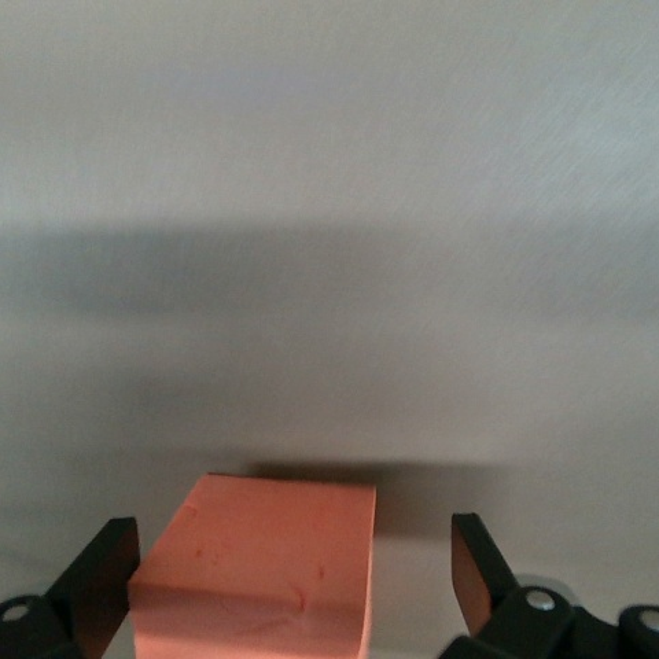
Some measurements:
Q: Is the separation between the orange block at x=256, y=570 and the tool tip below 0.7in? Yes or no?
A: no
